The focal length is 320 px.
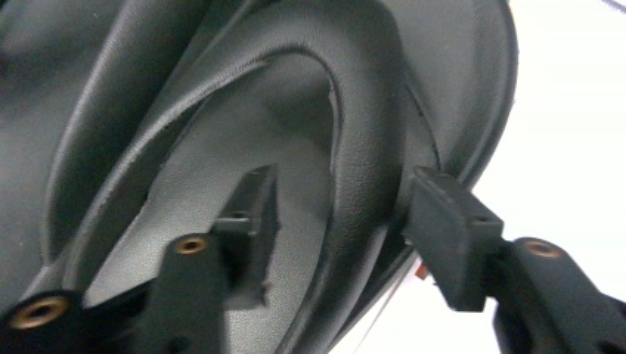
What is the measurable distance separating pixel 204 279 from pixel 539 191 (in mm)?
332

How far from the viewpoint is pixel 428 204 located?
0.097 meters

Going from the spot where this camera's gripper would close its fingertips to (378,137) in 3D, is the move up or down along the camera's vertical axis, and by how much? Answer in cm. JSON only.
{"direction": "up", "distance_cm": 2.1}

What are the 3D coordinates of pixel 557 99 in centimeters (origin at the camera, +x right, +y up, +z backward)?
(23.3, 7.4, -30.3)

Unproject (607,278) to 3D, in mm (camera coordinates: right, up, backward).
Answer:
(266, -91, -287)

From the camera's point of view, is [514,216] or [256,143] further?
[514,216]

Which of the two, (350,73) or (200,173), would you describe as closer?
(350,73)

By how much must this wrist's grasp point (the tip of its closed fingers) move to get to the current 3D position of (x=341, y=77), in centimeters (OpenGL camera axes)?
(0.2, 4.5, -1.1)

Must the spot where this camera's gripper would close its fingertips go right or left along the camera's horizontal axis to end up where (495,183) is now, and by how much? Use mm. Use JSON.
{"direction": "right", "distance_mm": 165}

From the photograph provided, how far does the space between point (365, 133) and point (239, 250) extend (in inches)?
2.45

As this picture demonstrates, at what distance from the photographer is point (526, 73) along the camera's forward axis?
0.308 meters

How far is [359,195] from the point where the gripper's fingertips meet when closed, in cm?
0.9

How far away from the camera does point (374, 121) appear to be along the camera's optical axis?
0.118m

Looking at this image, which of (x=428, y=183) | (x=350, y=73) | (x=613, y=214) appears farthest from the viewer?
(x=613, y=214)

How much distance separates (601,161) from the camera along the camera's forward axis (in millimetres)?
295

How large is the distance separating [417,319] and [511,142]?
0.627ft

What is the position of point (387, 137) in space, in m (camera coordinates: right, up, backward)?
(0.028, 0.014, -0.120)

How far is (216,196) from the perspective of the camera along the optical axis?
188mm

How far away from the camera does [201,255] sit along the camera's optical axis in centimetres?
7.2

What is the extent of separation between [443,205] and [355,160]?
1.48 inches

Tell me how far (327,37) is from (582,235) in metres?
0.313

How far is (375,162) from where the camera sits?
117 millimetres

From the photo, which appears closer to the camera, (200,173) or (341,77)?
(341,77)

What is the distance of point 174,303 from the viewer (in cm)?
5.9

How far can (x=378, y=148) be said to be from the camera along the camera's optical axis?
0.387ft

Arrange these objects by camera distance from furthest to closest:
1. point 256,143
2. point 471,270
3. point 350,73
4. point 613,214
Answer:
point 613,214 > point 256,143 > point 350,73 > point 471,270

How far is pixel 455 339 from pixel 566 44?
30.2 centimetres
